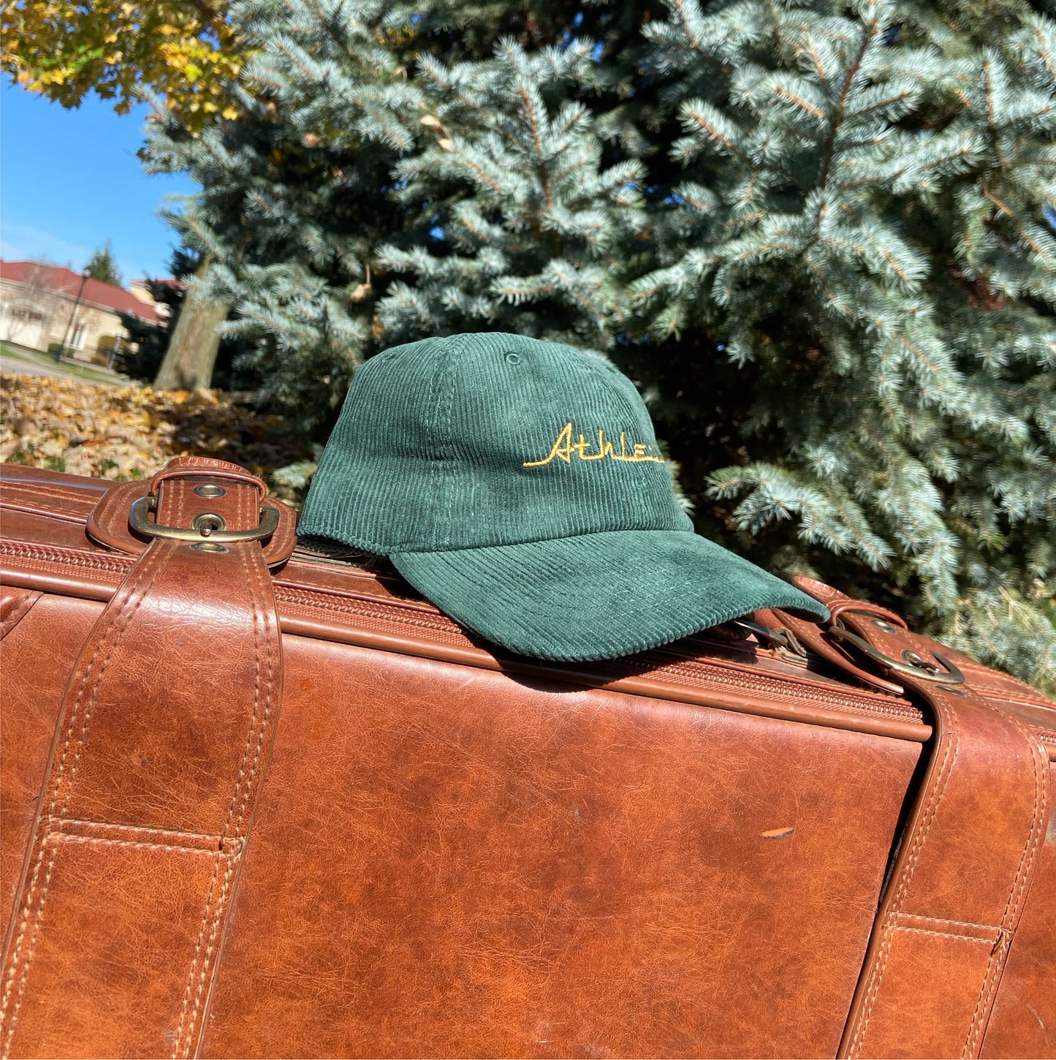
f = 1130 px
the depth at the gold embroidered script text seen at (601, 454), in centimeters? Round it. Roughly 55 cm.
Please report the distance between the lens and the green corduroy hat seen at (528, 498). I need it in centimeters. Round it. Roughly 54 cm.
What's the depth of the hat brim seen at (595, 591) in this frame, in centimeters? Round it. Roughly 49 cm.
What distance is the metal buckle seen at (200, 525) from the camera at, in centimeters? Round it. Roughly 50 cm.
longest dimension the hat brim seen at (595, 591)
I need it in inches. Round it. Roughly 7 in.
